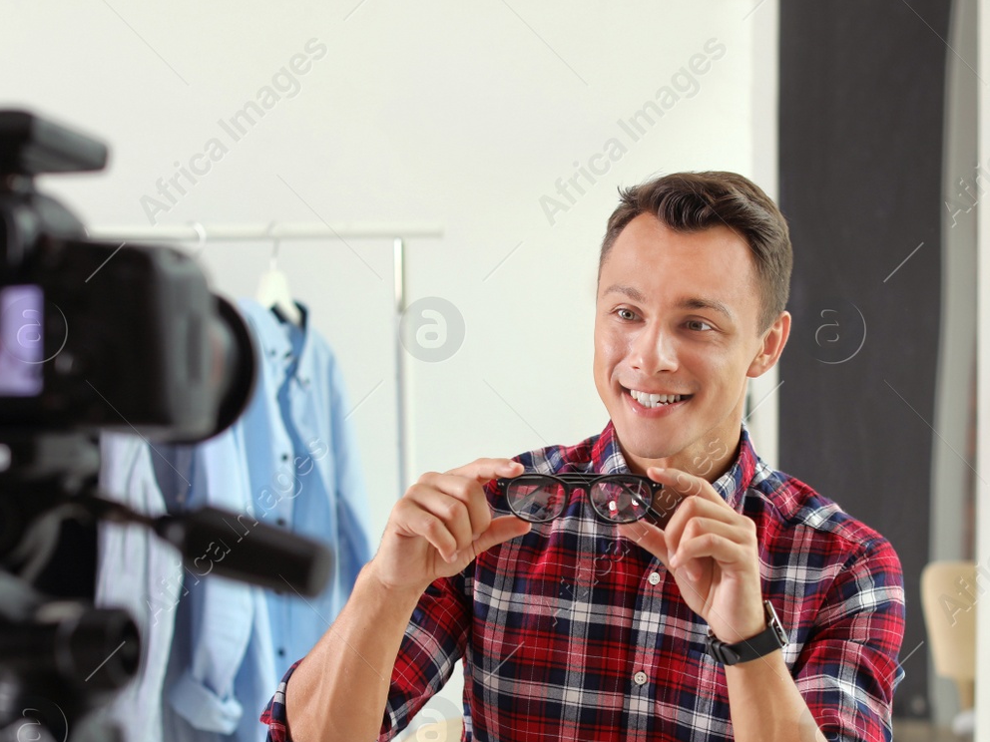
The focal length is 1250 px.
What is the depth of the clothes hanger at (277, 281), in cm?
250.4
